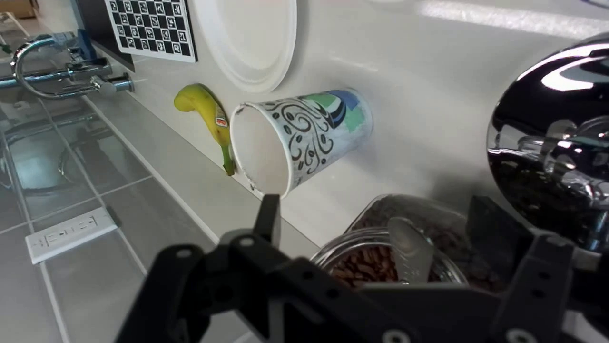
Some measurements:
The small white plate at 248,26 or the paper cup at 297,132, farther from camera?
small white plate
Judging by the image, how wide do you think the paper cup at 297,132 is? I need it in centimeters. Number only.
7.0
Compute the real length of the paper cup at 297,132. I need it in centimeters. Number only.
12.7
